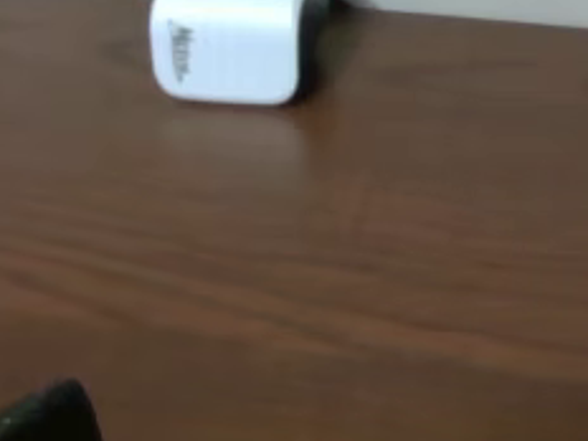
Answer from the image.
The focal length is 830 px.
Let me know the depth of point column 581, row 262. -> 370 mm
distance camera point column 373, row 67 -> 549 mm
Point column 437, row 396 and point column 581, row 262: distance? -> 104 mm
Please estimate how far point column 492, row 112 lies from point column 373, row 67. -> 99 mm
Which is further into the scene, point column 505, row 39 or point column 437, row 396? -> point column 505, row 39
